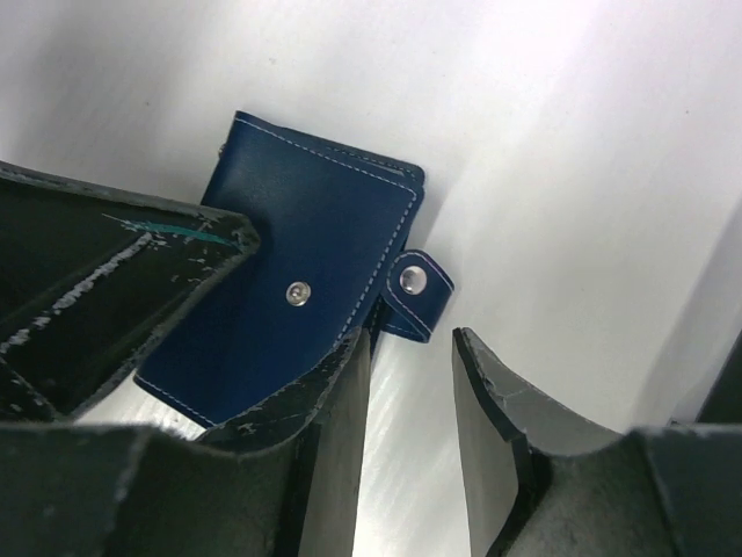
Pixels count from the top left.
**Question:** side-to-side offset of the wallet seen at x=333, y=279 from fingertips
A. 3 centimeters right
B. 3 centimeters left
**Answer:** B

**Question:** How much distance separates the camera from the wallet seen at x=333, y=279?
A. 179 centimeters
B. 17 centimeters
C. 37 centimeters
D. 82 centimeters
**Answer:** B

